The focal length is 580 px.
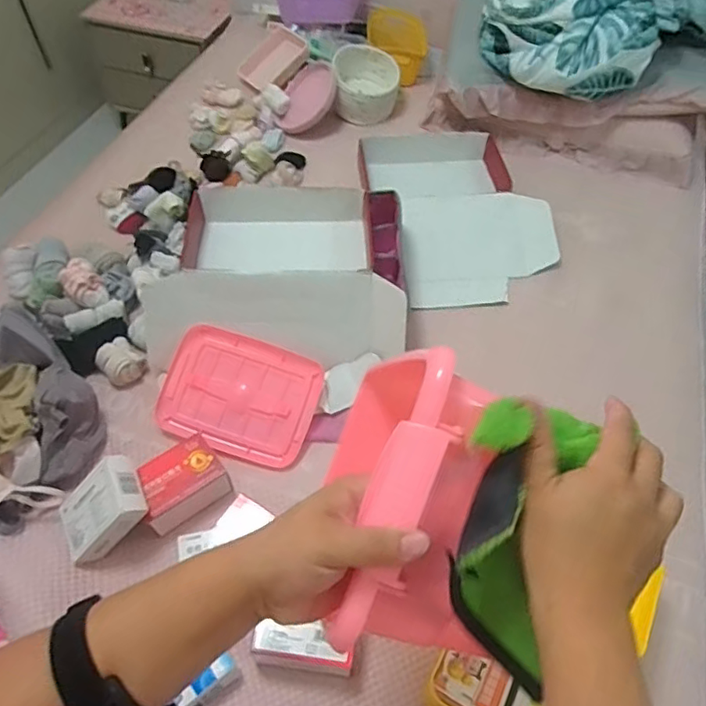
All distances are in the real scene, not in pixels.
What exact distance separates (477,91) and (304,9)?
0.73m

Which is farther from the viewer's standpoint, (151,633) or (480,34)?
(480,34)

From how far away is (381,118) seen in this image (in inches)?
66.80

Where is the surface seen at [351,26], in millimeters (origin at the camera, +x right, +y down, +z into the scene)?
(-4, -1078, 1904)

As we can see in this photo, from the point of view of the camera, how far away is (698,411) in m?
1.10

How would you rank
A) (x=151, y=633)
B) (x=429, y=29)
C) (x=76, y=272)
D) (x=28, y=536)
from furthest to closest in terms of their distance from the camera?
(x=429, y=29) → (x=76, y=272) → (x=28, y=536) → (x=151, y=633)

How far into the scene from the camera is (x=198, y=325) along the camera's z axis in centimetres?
105.0

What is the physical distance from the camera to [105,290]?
1.15 metres

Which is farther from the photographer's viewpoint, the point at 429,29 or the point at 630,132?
the point at 429,29

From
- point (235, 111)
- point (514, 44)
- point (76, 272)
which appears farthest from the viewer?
point (235, 111)

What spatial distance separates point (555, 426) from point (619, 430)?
0.05 m

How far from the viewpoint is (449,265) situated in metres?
1.29

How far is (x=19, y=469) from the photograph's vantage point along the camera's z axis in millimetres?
908

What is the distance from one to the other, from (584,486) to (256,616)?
0.662 feet

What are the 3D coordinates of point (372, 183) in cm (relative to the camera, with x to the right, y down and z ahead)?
(4.8, -43.0, 146.1)

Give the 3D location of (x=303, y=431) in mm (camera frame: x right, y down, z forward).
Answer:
(-88, 139, 1020)

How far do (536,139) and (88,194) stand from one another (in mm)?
1217

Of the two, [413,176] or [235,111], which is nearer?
[413,176]

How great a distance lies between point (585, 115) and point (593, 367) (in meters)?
0.73

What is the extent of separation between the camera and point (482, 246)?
1.31 meters

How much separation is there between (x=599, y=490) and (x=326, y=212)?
38.91 inches

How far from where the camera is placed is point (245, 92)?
171.8 cm

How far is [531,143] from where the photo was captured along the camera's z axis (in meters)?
1.59
